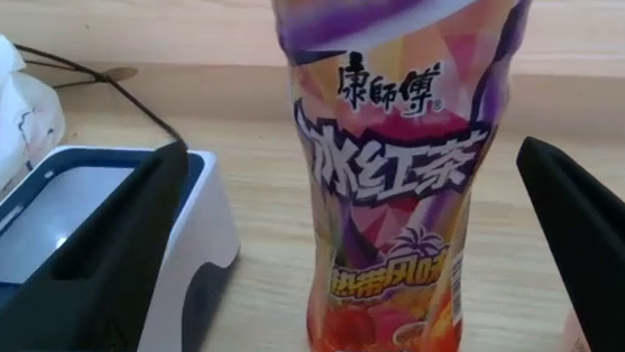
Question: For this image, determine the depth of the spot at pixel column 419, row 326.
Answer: around 141 millimetres

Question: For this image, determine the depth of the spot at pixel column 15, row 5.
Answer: around 541 millimetres

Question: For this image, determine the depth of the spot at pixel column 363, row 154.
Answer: around 99 millimetres

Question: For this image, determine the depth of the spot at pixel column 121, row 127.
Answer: around 408 millimetres

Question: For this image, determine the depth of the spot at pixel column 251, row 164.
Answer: around 335 millimetres

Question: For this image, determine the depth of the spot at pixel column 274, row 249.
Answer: around 257 millimetres

